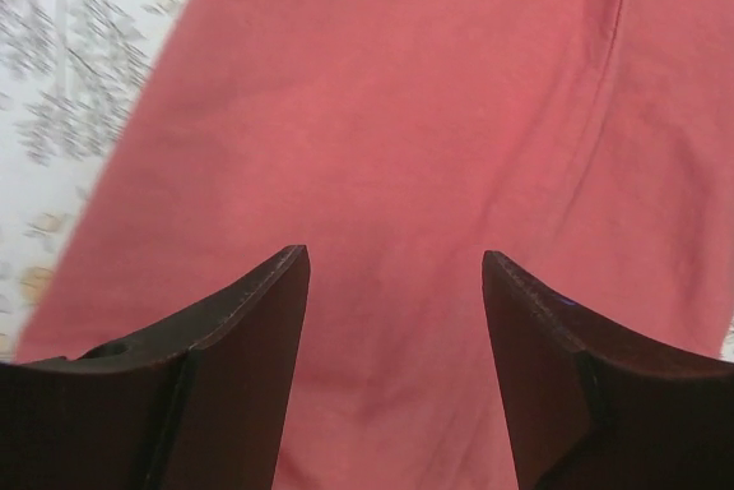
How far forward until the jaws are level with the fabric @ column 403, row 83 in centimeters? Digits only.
10.3

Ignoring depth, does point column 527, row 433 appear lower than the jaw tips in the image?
yes

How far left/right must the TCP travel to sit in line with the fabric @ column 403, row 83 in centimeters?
right 0.3

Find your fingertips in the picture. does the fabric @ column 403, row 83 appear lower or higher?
higher

